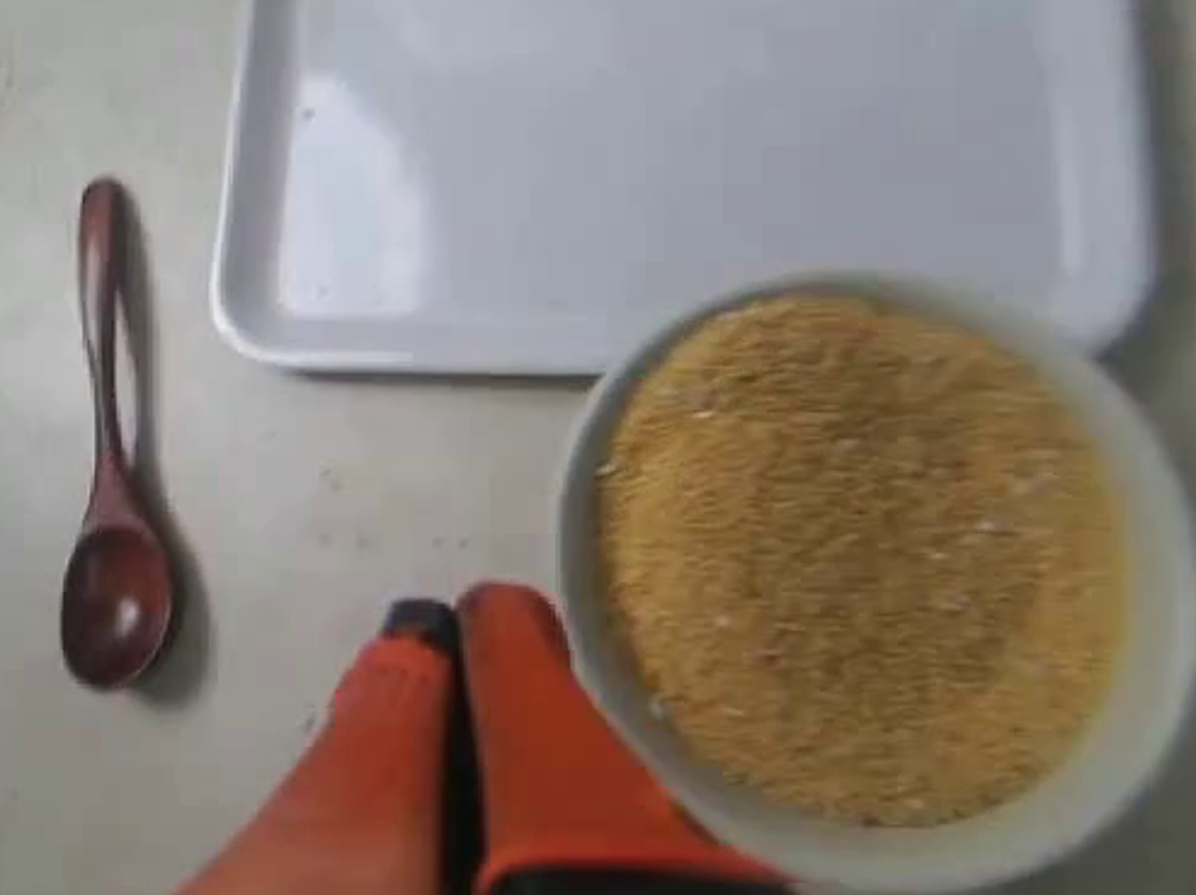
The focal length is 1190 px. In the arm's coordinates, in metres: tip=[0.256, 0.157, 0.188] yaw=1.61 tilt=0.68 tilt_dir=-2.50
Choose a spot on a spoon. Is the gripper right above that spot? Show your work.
Spoon: at (117, 469)
Spot straight below the gripper: (730, 650)
Offset right in the picture ≈ -0.198 m
Offset up in the picture ≈ 0.047 m
Picture right, in the arm's axes = (cos(yaw), sin(yaw)) = (cos(1.61), sin(1.61)) = (-0.039, 0.999)
Picture up, in the arm's axes = (-sin(yaw), cos(yaw)) = (-0.999, -0.039)
Move = offset right × picture right + offset up × picture up = -0.198 × (-0.039, 0.999) + 0.047 × (-0.999, -0.039) = (-0.039, -0.200) m
Goal = tip + move = (0.256, 0.157) + (-0.039, -0.200) = (0.217, -0.043) m
Distance to move = √((-0.039)² + (-0.200)²) = 0.204 m
Lined up (within 0.02 m)? 0.204 ≥ 0.02, so no
